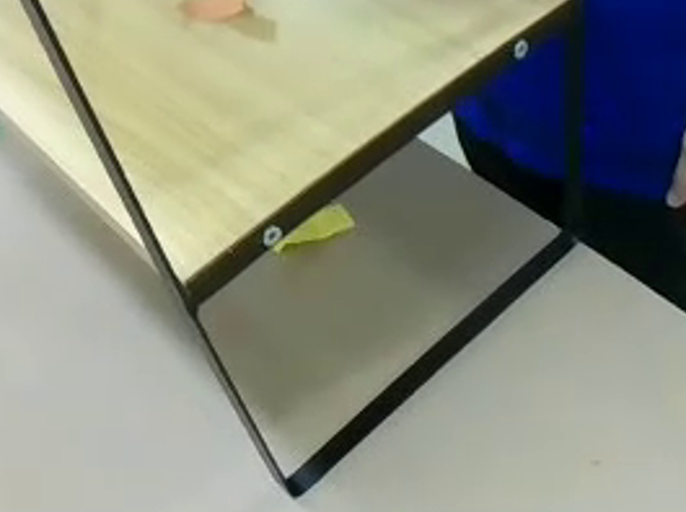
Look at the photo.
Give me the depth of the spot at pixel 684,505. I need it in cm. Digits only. 39.2
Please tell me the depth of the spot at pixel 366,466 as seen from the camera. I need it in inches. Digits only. 17.0
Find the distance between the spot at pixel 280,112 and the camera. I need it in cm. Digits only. 35.3
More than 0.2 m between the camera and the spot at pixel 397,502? yes
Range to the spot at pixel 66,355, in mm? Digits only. 508
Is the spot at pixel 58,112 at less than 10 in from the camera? no
